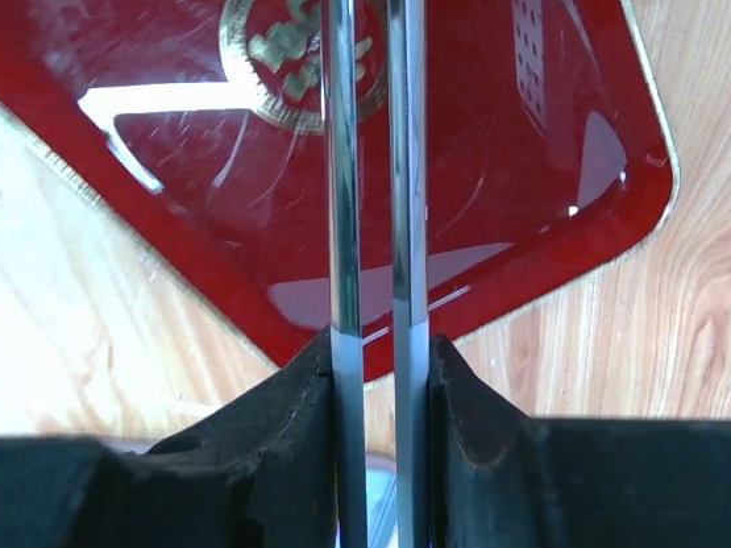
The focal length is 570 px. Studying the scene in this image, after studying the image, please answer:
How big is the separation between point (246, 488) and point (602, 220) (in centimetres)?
18.8

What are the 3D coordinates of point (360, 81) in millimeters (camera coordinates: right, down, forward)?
(-1, -61, 178)

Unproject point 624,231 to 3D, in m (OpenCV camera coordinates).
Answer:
(0.101, -0.017, 0.212)

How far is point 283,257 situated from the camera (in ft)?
0.714

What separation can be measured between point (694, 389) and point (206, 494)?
11.92 inches

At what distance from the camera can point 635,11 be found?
0.572 ft

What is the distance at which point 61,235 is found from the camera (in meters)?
0.209

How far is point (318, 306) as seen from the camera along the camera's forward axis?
232mm

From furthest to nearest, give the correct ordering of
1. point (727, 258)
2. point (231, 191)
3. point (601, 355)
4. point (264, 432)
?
1. point (601, 355)
2. point (727, 258)
3. point (231, 191)
4. point (264, 432)

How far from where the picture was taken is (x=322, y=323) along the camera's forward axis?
9.35 inches

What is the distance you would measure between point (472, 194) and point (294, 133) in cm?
6.7

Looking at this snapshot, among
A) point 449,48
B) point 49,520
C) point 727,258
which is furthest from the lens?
point 727,258

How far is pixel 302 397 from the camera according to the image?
3.82 inches

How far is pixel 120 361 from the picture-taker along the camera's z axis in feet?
0.805

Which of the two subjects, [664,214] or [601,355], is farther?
[601,355]

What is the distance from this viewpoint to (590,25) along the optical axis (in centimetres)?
17.4

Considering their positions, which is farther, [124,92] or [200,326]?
[200,326]

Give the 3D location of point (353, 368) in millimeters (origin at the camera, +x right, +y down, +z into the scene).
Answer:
(-2, 17, 106)

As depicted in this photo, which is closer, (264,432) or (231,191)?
(264,432)

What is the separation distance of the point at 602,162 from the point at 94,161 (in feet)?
0.578

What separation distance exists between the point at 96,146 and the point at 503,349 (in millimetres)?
182

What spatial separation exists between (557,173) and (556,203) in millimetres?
13

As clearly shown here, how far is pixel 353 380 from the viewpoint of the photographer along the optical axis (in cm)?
10.6
